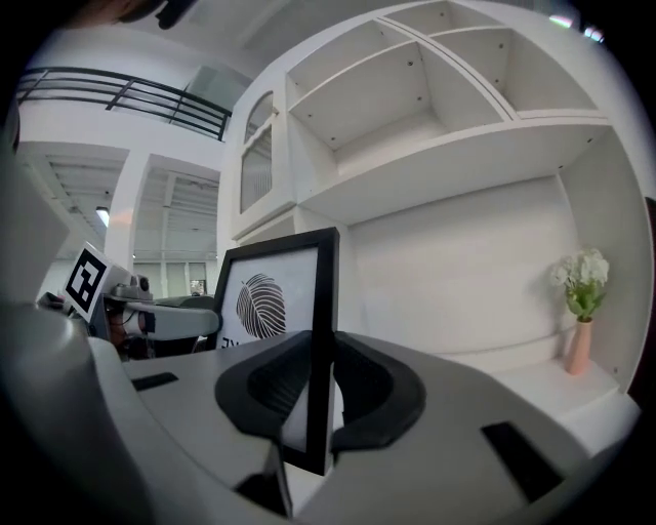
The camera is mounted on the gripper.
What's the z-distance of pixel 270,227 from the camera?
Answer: It's about 0.365 m away.
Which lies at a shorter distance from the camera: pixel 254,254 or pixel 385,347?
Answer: Pixel 385,347.
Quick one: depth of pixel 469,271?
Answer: Its depth is about 0.317 m.
